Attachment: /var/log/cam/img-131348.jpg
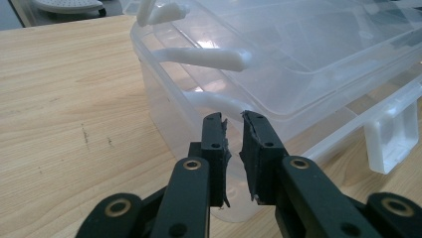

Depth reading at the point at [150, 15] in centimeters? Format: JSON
{"estimate_cm": 18}
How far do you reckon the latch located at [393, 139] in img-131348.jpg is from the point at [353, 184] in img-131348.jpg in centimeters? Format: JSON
{"estimate_cm": 6}
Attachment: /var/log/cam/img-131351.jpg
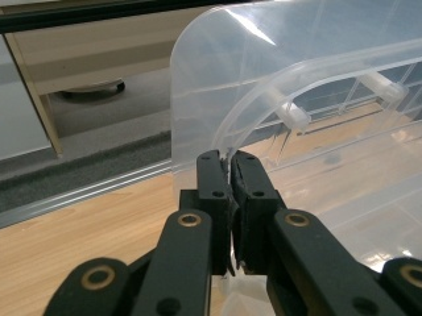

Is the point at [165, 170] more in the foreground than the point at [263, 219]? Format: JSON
{"estimate": false}
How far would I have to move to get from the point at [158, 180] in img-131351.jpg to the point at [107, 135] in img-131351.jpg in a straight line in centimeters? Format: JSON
{"estimate_cm": 115}
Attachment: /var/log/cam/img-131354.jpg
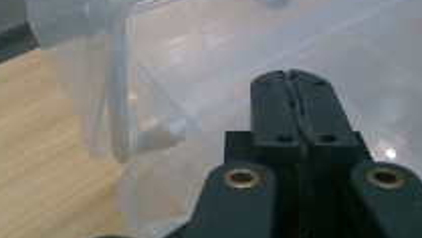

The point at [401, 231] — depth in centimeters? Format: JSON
{"estimate_cm": 6}
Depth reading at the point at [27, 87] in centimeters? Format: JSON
{"estimate_cm": 43}
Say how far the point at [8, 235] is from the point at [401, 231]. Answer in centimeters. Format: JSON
{"estimate_cm": 33}
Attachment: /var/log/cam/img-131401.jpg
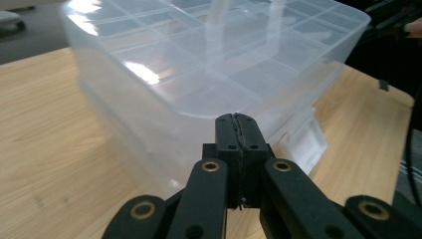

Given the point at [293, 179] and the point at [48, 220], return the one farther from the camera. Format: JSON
{"estimate": "point at [48, 220]"}
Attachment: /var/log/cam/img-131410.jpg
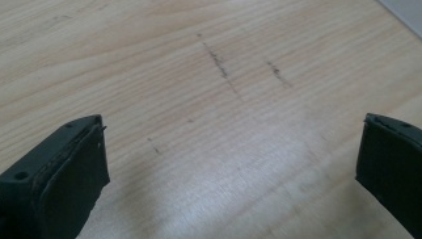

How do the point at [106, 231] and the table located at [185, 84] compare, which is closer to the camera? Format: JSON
{"estimate": "point at [106, 231]"}
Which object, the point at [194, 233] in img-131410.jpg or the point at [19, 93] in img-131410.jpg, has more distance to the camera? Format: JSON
{"estimate": "point at [19, 93] in img-131410.jpg"}
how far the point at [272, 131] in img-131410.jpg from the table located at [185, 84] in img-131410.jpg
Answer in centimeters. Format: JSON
{"estimate_cm": 4}
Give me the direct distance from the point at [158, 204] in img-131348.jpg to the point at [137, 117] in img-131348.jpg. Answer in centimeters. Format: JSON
{"estimate_cm": 20}
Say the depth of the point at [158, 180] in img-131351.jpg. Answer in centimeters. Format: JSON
{"estimate_cm": 45}
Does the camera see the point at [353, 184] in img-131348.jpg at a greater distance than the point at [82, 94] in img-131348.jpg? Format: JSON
{"estimate": false}
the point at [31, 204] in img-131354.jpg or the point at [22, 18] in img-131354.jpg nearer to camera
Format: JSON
{"estimate": "point at [31, 204] in img-131354.jpg"}
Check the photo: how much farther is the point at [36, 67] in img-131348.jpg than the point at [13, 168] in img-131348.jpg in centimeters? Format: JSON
{"estimate_cm": 10}
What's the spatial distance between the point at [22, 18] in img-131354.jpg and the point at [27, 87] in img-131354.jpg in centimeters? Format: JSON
{"estimate_cm": 113}
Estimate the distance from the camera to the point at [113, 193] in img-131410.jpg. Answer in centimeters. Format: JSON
{"estimate_cm": 11}
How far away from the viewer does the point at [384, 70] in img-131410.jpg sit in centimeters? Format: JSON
{"estimate_cm": 13}
